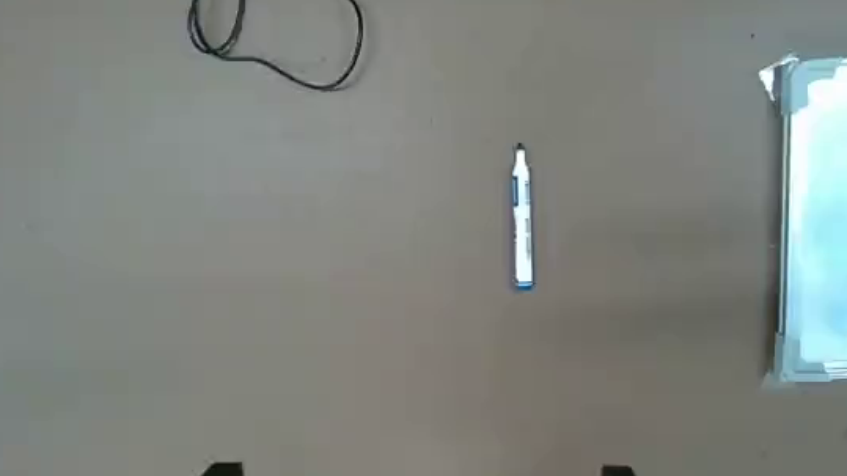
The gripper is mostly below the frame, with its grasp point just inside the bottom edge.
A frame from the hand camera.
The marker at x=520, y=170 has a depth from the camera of 22.3 in.
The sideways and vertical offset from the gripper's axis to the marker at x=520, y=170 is 2.3 in right and 3.8 in up.
